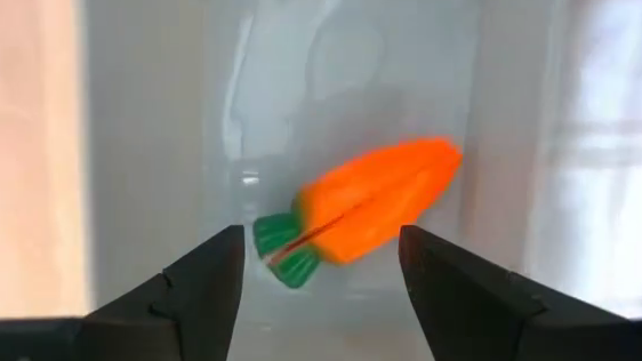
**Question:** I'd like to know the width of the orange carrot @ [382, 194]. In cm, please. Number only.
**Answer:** 3.6

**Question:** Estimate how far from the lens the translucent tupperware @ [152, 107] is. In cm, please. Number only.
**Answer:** 18.4

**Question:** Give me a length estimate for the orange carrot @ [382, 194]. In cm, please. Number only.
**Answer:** 9.3

